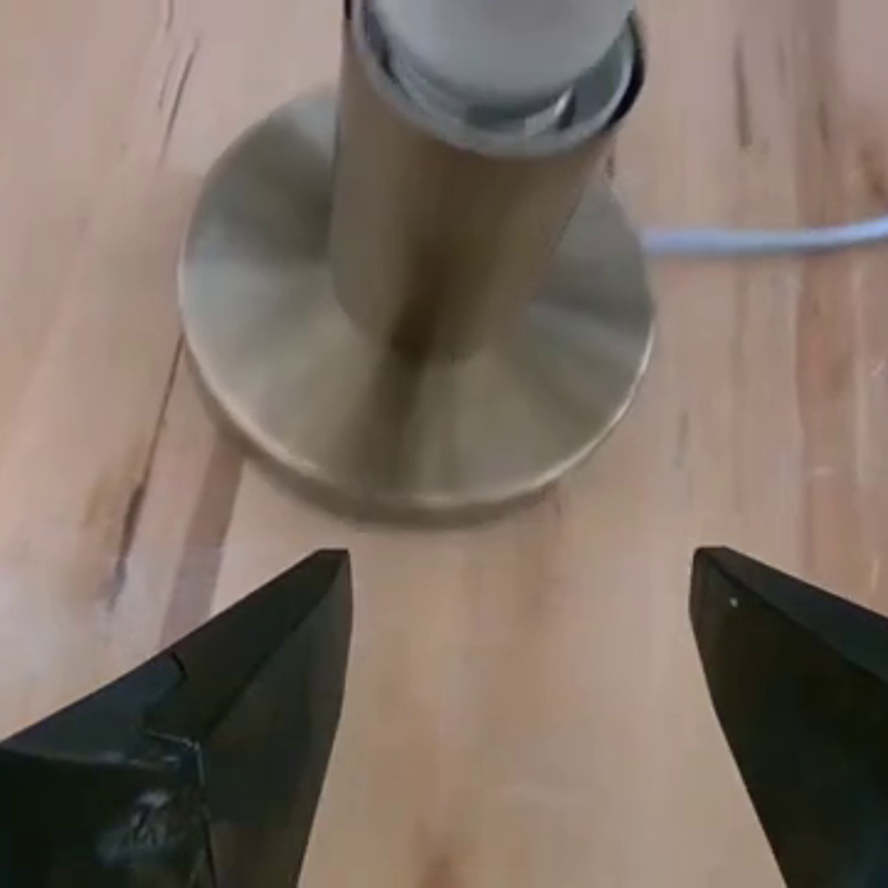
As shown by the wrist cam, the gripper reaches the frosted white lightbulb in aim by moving up.
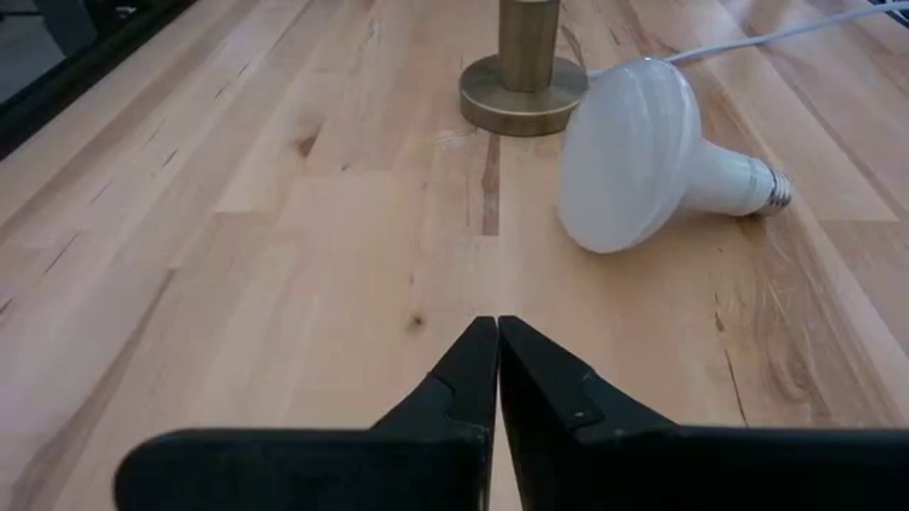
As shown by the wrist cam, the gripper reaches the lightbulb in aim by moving up.
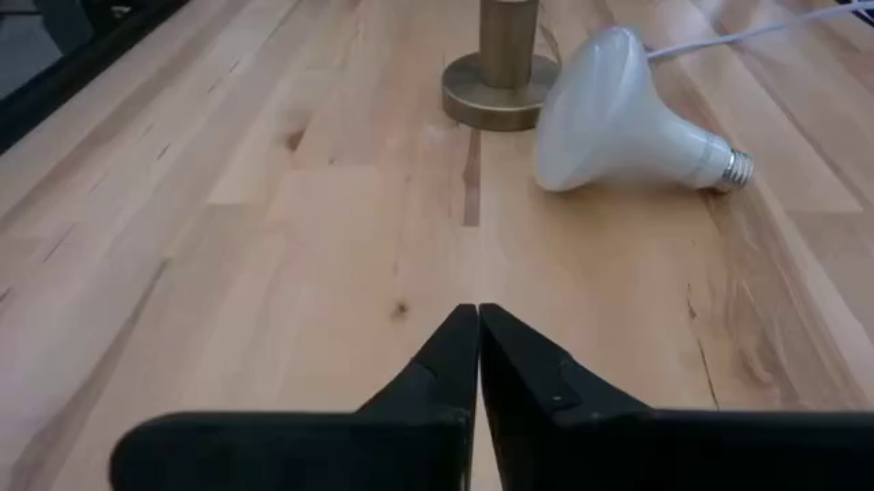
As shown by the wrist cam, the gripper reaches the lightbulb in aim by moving up.
